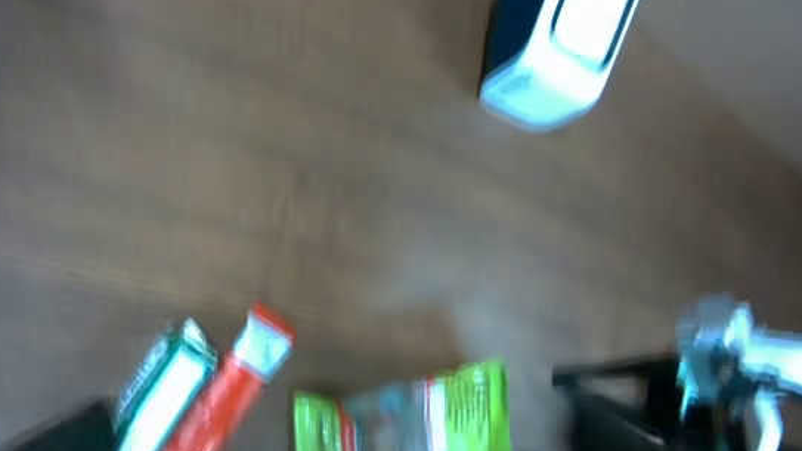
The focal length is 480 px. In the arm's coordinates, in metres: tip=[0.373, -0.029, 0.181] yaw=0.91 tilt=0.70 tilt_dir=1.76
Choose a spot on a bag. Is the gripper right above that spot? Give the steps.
Bag: pixel (411, 442)
Spot straight below the gripper: (179, 330)
Error right in the image ≈ 0.167 m
Error up in the image ≈ -0.091 m
Image right, in the arm's axes = (cos(yaw), sin(yaw)) = (cos(0.91), sin(0.91)) = (0.614, 0.790)
Image up, in the arm's axes = (-sin(yaw), cos(yaw)) = (-0.790, 0.614)
Move = error right × image right + error up × image up = 0.167 × (0.614, 0.790) + (-0.091) × (-0.790, 0.614) = (0.174, 0.076) m
New position = tip + move = (0.373, -0.029) + (0.174, 0.076) = (0.547, 0.047) m
Length of the move = √(0.174² + 0.076²) = 0.190 m
Lined up (within 0.02 m)? 0.190 ≥ 0.02, so no
